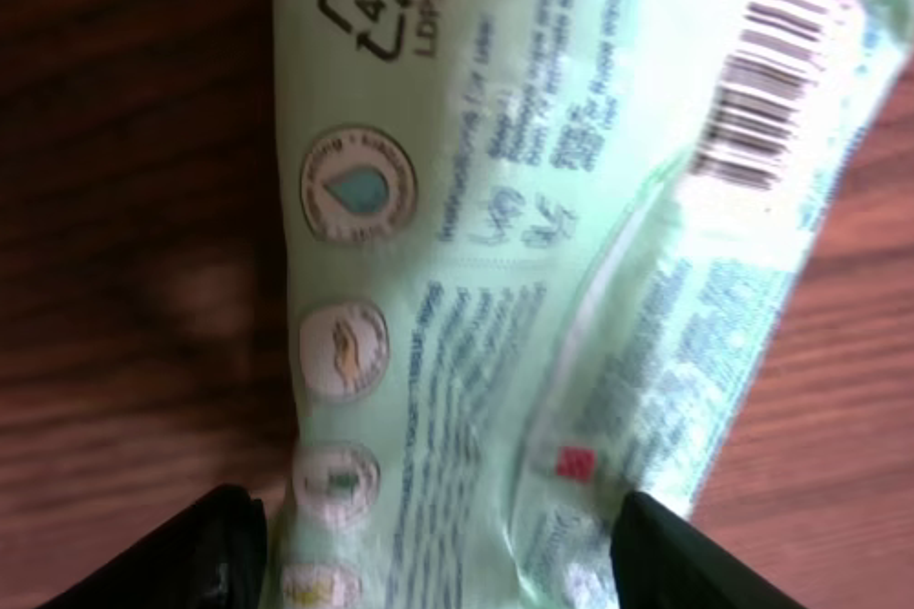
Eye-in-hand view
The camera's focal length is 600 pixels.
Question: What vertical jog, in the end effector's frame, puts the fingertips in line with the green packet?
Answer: 6.0 cm up.

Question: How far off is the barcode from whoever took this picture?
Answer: 6.6 cm.

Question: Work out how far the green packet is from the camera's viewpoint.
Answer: 6.3 cm.

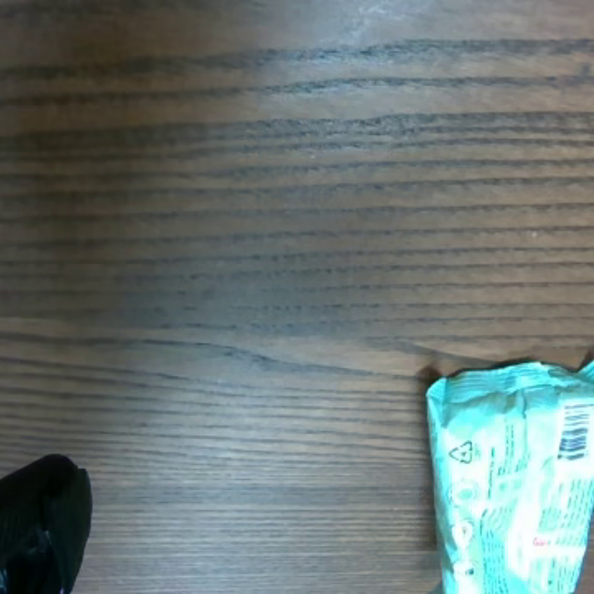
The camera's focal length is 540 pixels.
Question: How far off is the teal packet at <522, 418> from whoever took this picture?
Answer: 20.1 cm.

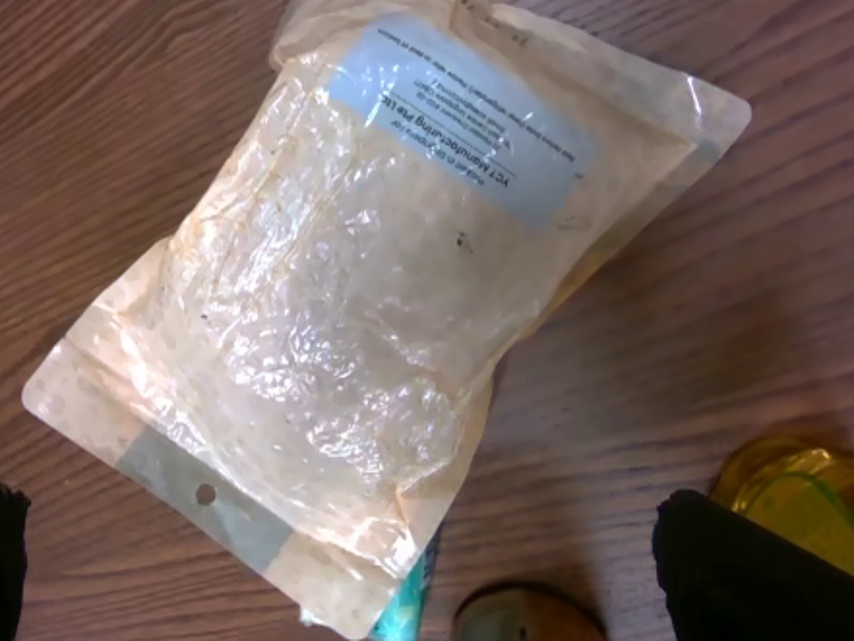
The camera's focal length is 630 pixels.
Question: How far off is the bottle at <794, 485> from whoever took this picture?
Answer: 19.6 cm.

